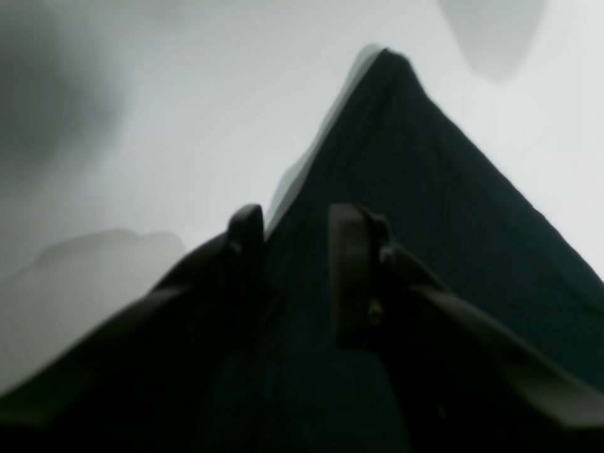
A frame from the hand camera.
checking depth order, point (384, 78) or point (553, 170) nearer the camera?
point (384, 78)
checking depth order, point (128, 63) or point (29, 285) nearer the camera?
point (29, 285)
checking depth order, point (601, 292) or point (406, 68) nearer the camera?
point (406, 68)
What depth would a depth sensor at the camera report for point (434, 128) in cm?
26.4
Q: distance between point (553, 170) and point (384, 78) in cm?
19.7
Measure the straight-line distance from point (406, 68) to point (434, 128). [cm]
5.0
